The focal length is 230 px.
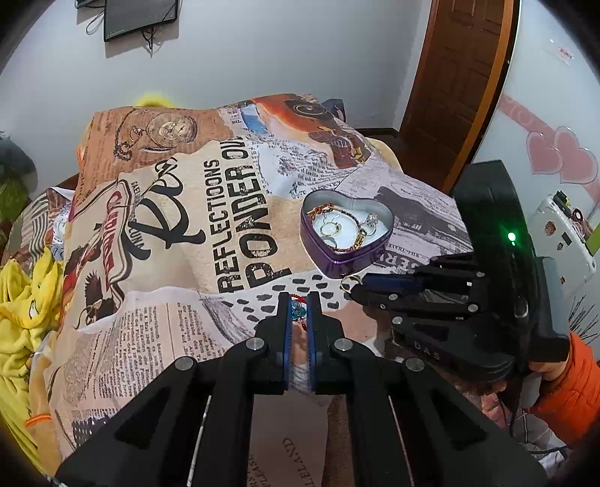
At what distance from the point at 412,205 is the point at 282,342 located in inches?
11.34

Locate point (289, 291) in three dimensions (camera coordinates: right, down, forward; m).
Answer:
(-0.010, 0.045, 0.203)

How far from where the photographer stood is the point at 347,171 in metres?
0.368

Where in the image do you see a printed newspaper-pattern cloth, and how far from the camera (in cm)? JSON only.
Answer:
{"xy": [169, 225], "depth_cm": 23.1}

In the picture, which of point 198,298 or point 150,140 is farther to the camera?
point 150,140

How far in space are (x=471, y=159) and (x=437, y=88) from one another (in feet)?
3.201

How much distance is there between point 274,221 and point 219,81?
1284mm

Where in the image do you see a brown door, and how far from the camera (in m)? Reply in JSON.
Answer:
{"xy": [458, 75], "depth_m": 1.129}

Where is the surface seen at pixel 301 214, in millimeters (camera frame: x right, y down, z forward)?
(1, -28, 238)

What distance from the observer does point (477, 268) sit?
144 mm

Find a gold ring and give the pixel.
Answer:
[352,278]

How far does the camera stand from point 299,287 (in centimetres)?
20.9

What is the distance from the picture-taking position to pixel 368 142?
0.516m

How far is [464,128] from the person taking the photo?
4.323ft

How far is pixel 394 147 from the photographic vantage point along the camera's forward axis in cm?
187.9

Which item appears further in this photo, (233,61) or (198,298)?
(233,61)

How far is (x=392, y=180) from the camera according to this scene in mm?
339

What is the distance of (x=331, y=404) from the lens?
4.77 inches

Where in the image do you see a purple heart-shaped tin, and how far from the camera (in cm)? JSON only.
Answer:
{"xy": [339, 264], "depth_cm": 20.6}

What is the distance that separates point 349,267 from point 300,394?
12.5cm

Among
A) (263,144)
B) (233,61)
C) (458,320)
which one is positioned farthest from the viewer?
(233,61)
